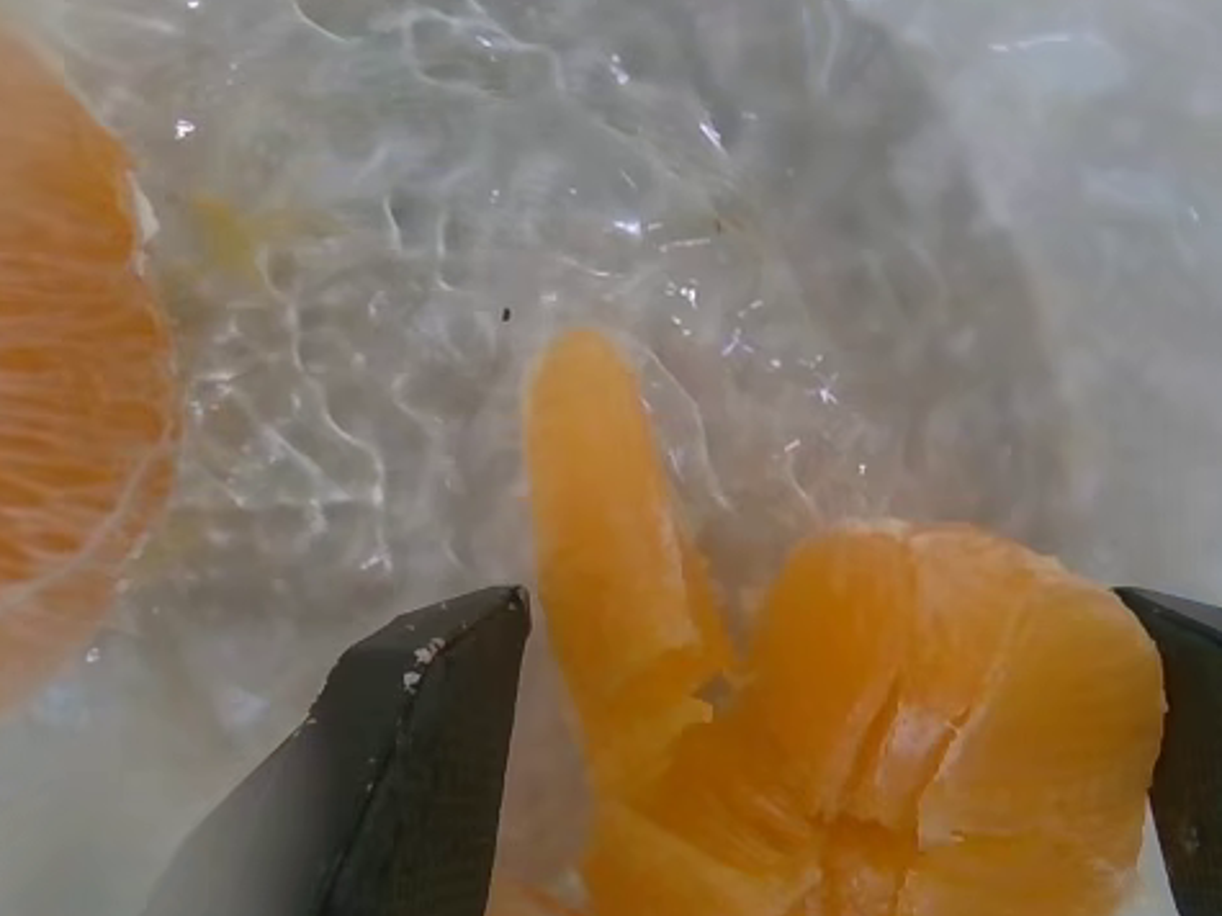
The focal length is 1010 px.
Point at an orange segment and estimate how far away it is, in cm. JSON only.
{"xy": [34, 346], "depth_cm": 7.7}
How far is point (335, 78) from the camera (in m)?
0.10
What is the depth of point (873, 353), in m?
0.11
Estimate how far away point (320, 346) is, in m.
0.10
